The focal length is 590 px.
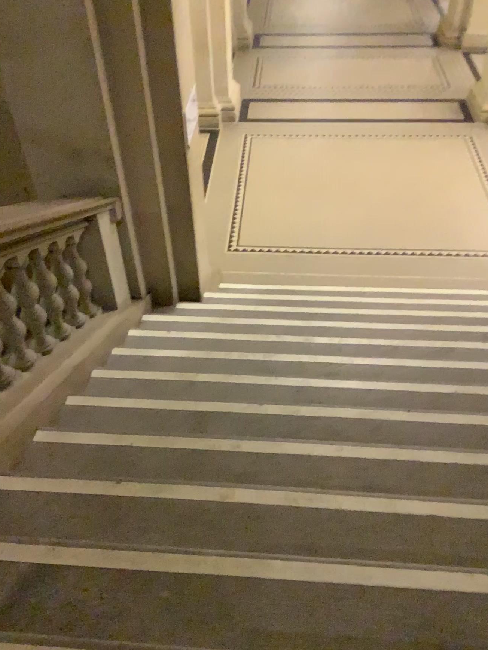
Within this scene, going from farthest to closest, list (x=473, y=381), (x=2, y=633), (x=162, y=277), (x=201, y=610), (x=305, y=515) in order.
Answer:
(x=162, y=277)
(x=473, y=381)
(x=305, y=515)
(x=201, y=610)
(x=2, y=633)

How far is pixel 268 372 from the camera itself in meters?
3.20

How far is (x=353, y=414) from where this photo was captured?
106 inches

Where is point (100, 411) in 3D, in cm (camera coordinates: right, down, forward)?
(-65, 39, 267)

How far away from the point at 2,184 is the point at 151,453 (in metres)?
2.24

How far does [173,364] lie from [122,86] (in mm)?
1581

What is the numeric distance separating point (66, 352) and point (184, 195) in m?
1.54

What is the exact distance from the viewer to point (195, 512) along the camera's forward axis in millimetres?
1957

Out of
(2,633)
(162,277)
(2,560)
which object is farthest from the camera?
(162,277)

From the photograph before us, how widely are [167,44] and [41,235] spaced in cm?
137

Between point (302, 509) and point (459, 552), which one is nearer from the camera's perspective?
point (459, 552)

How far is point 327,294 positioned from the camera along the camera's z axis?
15.4 ft

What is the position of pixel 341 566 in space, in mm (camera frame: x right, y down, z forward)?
(270, 666, 1637)

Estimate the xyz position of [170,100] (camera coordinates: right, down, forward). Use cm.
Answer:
(-43, -133, 351)

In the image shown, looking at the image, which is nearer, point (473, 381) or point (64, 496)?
point (64, 496)

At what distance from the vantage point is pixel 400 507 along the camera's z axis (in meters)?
1.99

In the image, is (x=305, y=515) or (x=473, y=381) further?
(x=473, y=381)

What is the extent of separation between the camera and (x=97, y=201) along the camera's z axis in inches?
126

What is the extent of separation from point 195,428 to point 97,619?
1066 millimetres

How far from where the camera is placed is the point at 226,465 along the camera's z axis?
2.26m

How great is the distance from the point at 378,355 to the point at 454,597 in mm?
1940

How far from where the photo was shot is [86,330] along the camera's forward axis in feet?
10.8

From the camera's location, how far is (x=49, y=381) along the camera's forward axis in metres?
2.65
